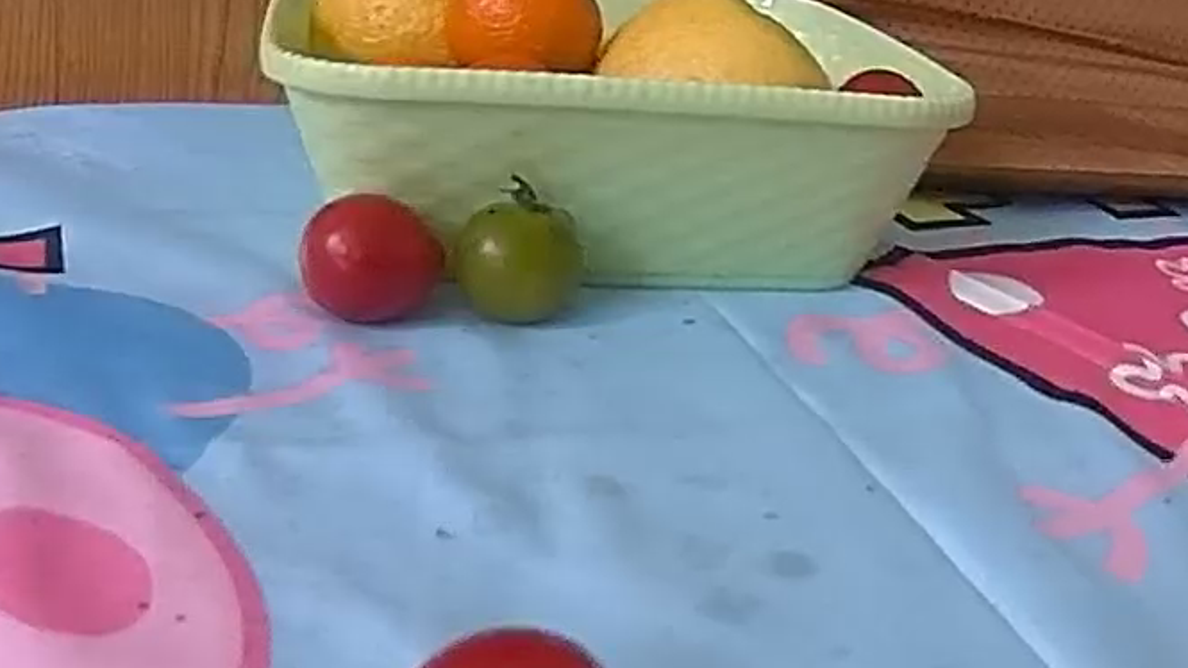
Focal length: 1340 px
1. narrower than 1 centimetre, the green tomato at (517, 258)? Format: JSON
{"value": false}
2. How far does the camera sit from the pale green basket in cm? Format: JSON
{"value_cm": 28.8}
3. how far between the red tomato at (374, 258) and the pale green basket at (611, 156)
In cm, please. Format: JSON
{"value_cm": 5.8}
